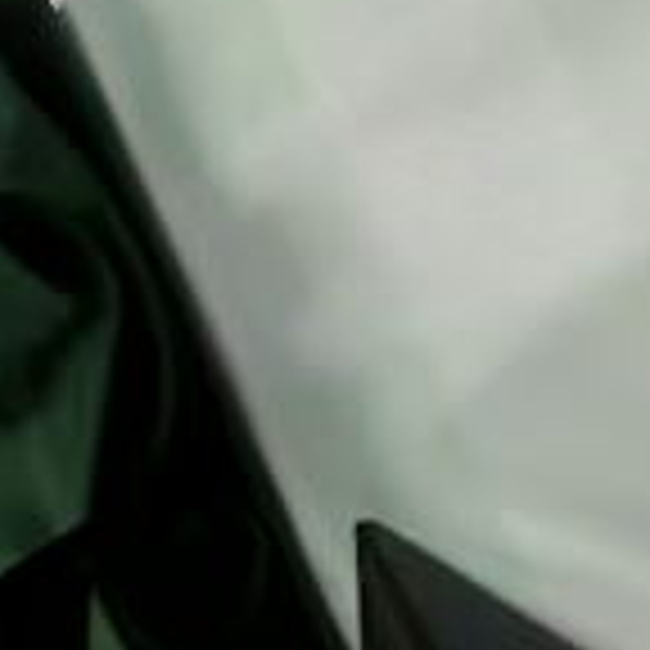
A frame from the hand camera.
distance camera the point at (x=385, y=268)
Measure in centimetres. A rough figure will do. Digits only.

17

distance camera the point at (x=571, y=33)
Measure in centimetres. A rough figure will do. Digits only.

14

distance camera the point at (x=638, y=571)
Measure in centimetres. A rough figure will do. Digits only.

15

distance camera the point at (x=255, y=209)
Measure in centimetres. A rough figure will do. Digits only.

19

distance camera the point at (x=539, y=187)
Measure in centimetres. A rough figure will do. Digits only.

15

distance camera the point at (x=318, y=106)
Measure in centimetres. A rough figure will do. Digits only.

17

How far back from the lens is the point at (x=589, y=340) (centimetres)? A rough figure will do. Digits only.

15

